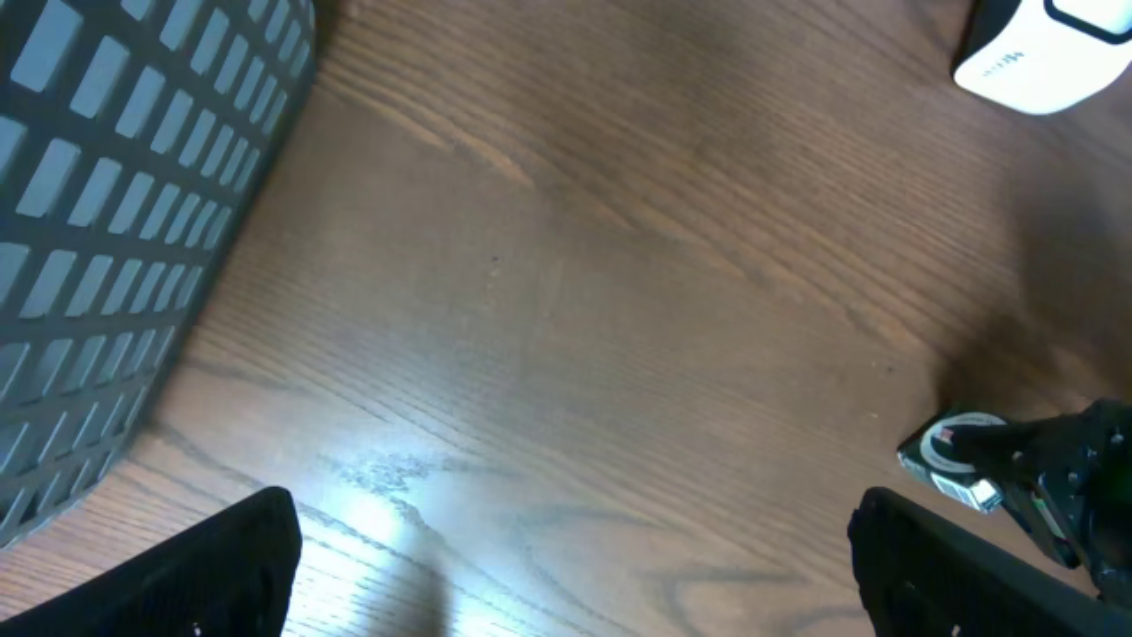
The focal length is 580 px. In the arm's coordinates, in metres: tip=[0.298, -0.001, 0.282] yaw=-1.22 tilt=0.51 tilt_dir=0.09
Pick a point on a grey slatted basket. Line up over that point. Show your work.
Grey slatted basket: at (154, 87)
Spot straight below the gripper: (504, 384)
Offset right in the picture ≈ -0.139 m
Offset up in the picture ≈ 0.123 m
Picture right, in the arm's axes = (cos(yaw), sin(yaw)) = (cos(-1.22), sin(-1.22)) = (0.344, -0.939)
Picture up, in the arm's axes = (-sin(yaw), cos(yaw)) = (0.939, 0.344)
Move = offset right × picture right + offset up × picture up = -0.139 × (0.344, -0.939) + 0.123 × (0.939, 0.344) = (0.068, 0.173) m
Target = tip + move = (0.298, -0.001) + (0.068, 0.173) = (0.366, 0.172) m
Distance to move = √(0.068² + 0.173²) = 0.186 m
Lined up already (within 0.02 m)? 0.186 ≥ 0.02, so no
